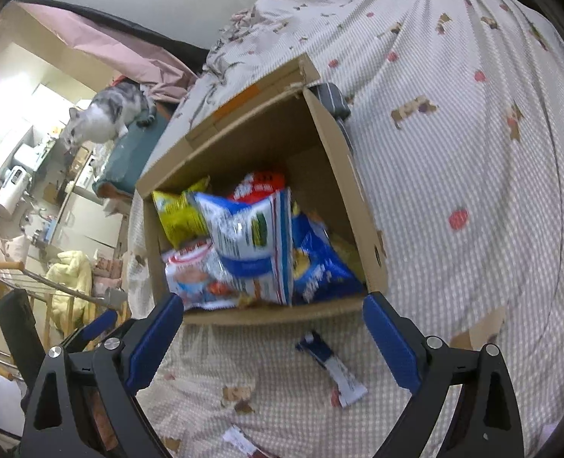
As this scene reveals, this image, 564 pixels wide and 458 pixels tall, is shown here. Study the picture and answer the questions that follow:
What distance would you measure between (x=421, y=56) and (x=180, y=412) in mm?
709

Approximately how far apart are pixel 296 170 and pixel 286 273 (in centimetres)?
14.7

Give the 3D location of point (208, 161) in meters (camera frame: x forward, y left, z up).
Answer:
(0.260, 0.086, 0.080)

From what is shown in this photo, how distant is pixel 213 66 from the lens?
0.850 meters

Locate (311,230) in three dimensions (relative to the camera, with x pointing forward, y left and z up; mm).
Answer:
(208, -26, -1)

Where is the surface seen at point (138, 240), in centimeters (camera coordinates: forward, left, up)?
(49.4, 34.8, -2.9)

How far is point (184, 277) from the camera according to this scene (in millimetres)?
271

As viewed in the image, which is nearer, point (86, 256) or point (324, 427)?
point (324, 427)

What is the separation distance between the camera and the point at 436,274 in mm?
183

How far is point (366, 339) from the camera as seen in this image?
0.655 feet

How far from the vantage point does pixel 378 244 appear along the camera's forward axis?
0.702ft

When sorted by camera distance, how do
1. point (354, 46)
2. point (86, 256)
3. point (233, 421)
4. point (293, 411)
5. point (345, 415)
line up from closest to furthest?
point (345, 415) → point (293, 411) → point (233, 421) → point (354, 46) → point (86, 256)

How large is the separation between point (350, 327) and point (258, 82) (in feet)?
1.231

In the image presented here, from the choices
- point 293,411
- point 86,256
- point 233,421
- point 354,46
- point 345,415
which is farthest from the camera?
point 86,256

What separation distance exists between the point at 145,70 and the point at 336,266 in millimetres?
1075

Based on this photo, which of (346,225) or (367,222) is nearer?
(367,222)

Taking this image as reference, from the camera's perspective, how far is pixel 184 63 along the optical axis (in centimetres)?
91.8

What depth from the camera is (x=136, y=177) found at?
54.6cm

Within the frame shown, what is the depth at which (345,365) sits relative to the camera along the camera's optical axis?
0.660ft

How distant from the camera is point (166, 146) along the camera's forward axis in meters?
0.580

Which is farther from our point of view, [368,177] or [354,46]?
[354,46]

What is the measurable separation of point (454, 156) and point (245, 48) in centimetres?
90.4

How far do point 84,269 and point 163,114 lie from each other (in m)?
1.803
